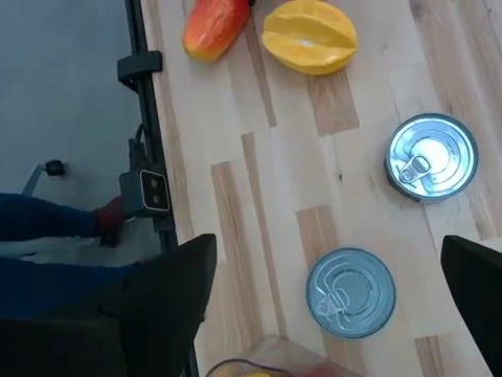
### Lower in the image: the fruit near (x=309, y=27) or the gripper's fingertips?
The gripper's fingertips are lower in the image.

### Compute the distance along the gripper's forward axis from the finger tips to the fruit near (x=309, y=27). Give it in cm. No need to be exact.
Something like 29 cm.

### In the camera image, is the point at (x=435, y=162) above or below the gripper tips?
The point at (x=435, y=162) appears above the gripper tips in the camera image.

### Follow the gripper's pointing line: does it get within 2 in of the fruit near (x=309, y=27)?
no

